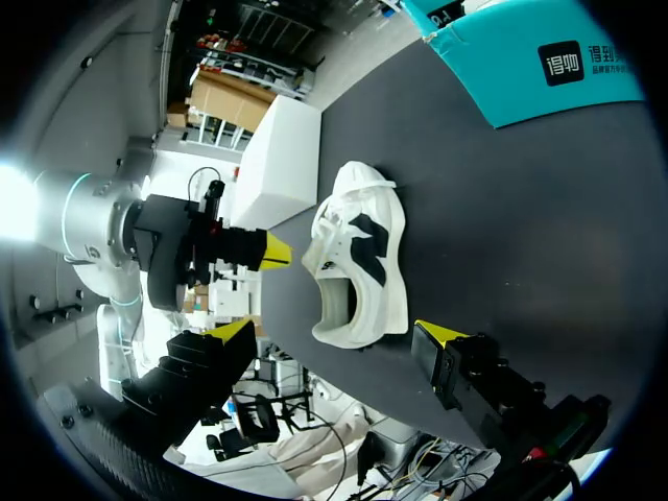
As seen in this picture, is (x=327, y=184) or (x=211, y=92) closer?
(x=327, y=184)

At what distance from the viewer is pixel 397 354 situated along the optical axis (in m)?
0.288

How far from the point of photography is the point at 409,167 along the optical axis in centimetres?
30.8

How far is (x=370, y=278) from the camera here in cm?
26.2

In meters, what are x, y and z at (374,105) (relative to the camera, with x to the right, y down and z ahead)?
(0.080, -0.290, 0.386)

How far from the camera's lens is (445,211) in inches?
10.08

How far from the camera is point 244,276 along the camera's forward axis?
3.590 metres

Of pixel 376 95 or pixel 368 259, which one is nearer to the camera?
pixel 368 259

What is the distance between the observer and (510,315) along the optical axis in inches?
6.75

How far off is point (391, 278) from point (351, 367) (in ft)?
0.664

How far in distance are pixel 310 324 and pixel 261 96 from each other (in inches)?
131.17

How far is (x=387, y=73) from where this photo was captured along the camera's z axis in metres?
0.358

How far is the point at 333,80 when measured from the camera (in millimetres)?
2158

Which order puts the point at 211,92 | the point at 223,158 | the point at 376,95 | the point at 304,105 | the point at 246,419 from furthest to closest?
the point at 223,158, the point at 211,92, the point at 246,419, the point at 304,105, the point at 376,95

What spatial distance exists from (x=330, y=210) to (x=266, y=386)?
245.0 cm

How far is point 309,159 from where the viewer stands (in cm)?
51.9

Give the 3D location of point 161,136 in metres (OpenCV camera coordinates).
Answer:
(-3.864, -2.449, 3.293)

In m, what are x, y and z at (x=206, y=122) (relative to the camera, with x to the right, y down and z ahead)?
(-2.558, -2.452, 3.319)

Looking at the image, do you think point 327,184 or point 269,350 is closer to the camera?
point 327,184

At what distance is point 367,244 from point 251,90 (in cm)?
335.6

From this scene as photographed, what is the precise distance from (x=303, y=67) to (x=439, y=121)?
3615 mm

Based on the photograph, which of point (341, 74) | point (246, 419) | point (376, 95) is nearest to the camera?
point (376, 95)

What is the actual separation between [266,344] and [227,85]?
346.9cm
